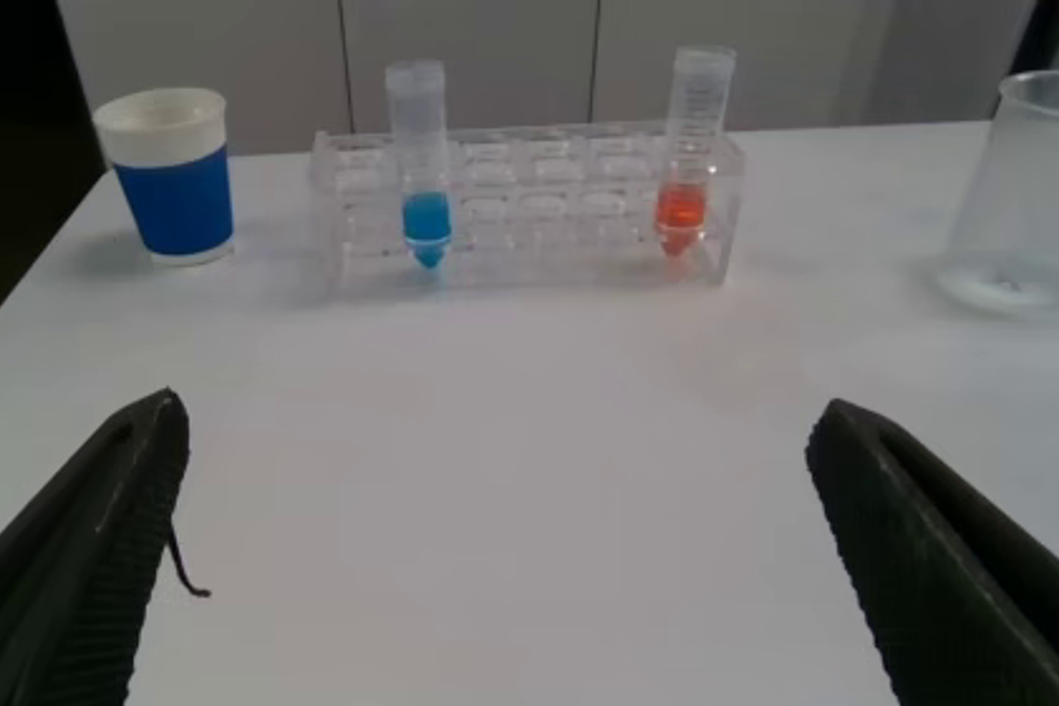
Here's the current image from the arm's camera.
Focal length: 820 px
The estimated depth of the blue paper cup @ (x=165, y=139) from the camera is 465 millimetres.
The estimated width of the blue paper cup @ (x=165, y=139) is 62 millimetres.
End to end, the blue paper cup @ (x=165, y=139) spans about 108 millimetres.
